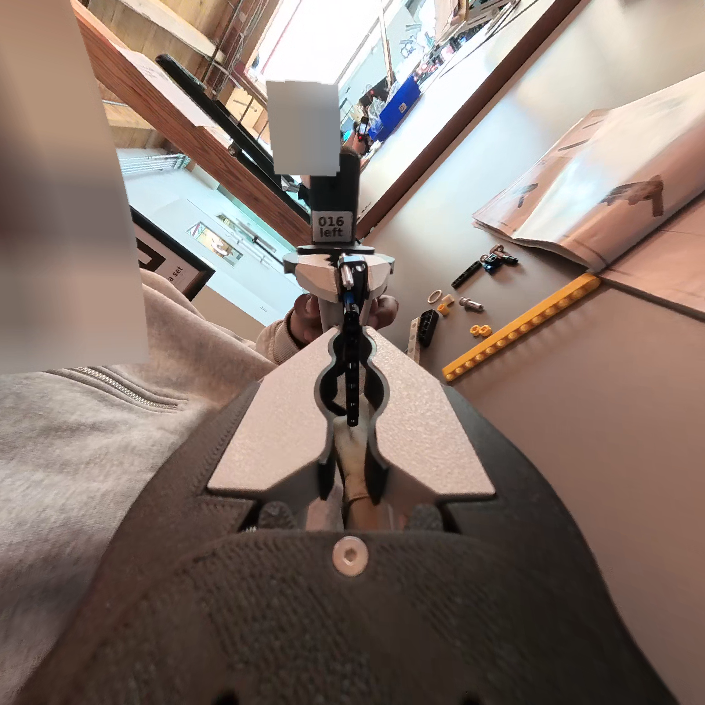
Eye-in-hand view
please estimate depth for the spot at pixel (264,484) -> 0.065 metres
I want to know how far the spot at pixel (2,625) is from the camera. -> 0.118 metres
farther from camera: the spot at pixel (190,472) than the spot at pixel (362,69)? -> Nope
Could you figure out which of the spot at pixel (154,208) and the spot at pixel (607,447) is farther away? -> The spot at pixel (154,208)
Where along the depth axis is the spot at pixel (71,496), counting from the camera? -> 0.154 metres
